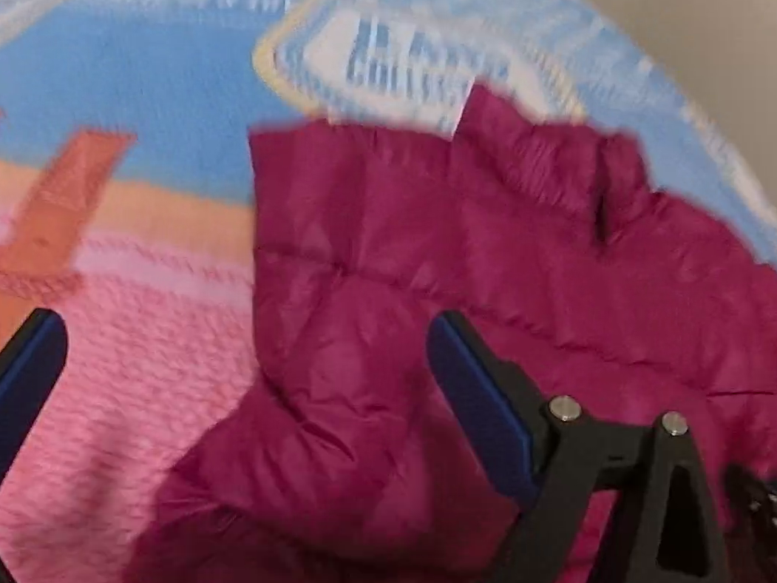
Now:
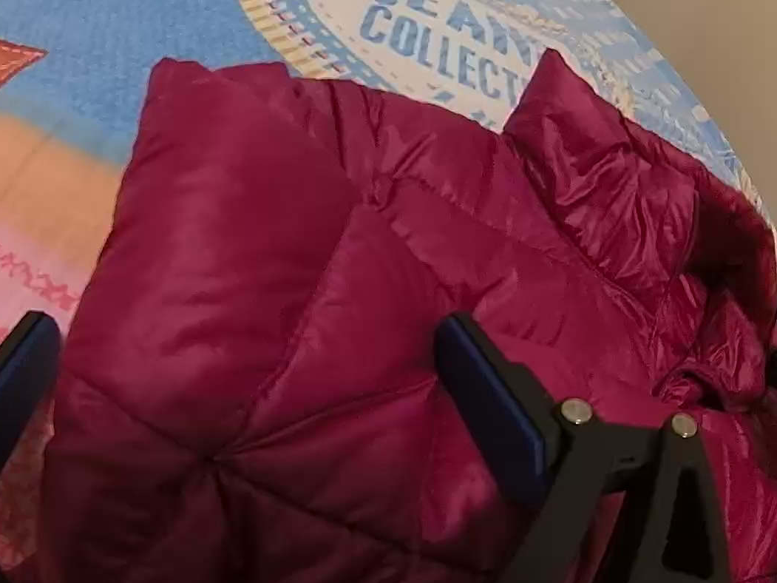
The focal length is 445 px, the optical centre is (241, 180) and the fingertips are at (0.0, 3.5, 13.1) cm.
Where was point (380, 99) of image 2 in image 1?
[370, 131]
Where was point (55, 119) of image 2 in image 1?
[167, 178]
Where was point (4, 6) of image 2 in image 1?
[82, 102]
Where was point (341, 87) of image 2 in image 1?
[351, 128]
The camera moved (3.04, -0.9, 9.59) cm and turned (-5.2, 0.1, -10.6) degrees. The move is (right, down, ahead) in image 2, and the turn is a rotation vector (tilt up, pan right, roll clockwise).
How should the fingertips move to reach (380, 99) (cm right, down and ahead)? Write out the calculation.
In image 1: (370, 131)
Lens distortion: too large to triangulate
Depth ≈ 14.3 cm
Right of the camera ≈ 4.7 cm
Down from the camera ≈ -2.7 cm
Offset = (right, down, depth) − fingertips = (4.7, -2.7, 14.3) − (0.0, 3.5, 13.1) = (4.7, -6.2, 1.2) cm
Between the fingers? no
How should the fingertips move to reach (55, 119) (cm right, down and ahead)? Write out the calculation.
In image 1: (167, 178)
Lens distortion: too large to triangulate
Depth ≈ 15.6 cm
Right of the camera ≈ -7.0 cm
Down from the camera ≈ -2.3 cm
Offset = (right, down, depth) − fingertips = (-7.0, -2.3, 15.6) − (0.0, 3.5, 13.1) = (-7.0, -5.8, 2.5) cm
Between the fingers? no
